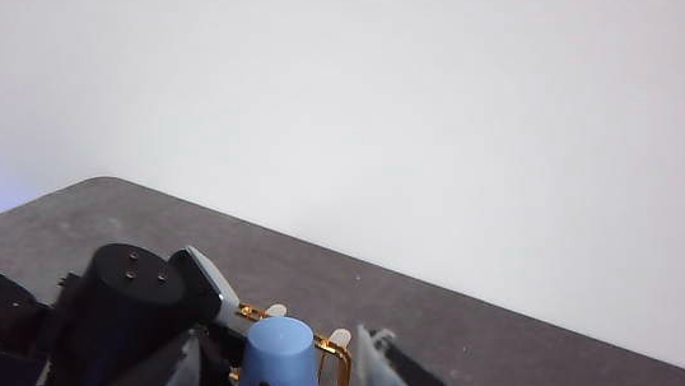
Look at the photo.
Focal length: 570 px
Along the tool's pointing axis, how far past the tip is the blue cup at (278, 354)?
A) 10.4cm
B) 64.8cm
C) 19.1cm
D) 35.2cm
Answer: C
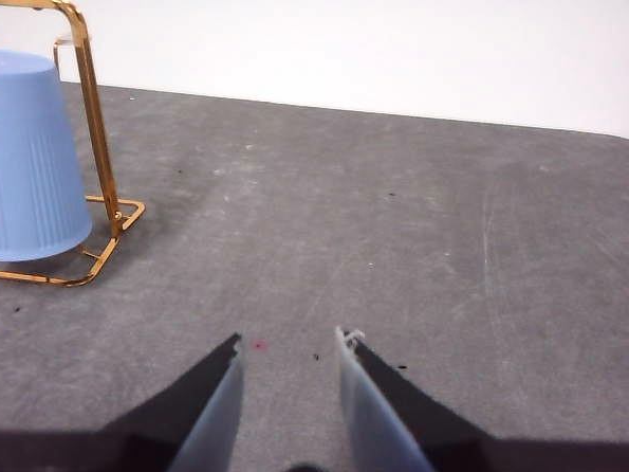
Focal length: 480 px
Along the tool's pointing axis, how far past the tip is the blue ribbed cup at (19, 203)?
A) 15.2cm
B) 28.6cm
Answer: A
